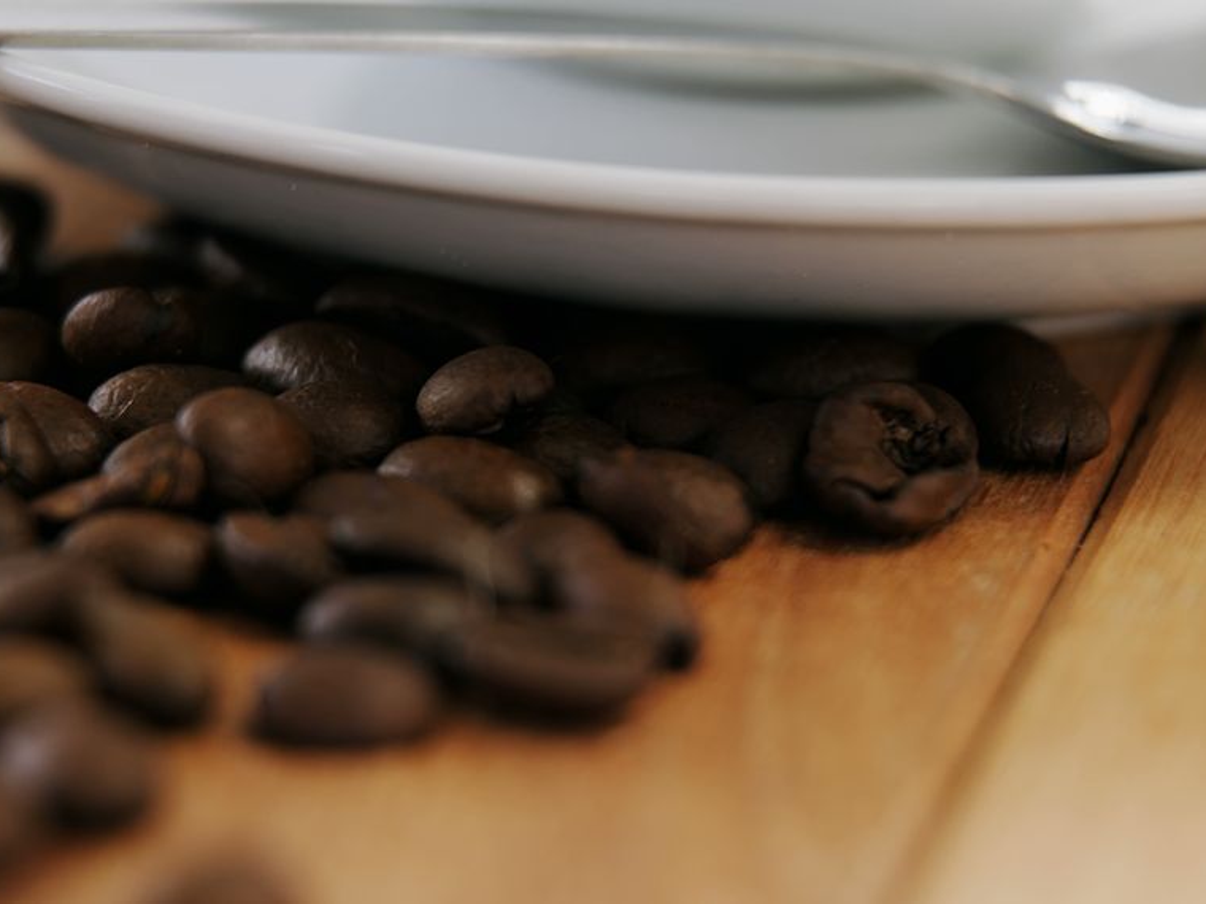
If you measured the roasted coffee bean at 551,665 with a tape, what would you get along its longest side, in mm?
12 millimetres.
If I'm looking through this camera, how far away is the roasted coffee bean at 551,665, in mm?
It's 155 millimetres away.
